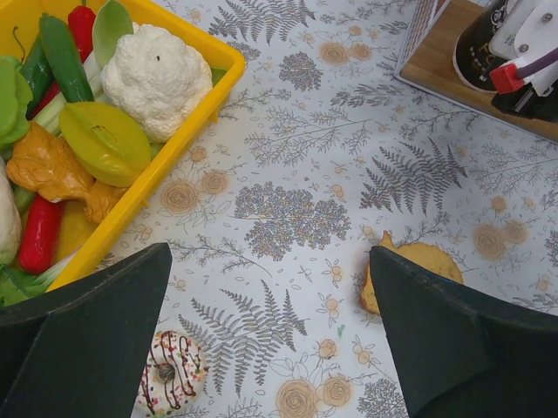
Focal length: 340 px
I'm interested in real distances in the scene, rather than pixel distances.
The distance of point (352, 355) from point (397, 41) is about 43 centimeters.
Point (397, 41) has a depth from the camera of 49 centimeters.
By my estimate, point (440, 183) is 42 centimeters from the camera.
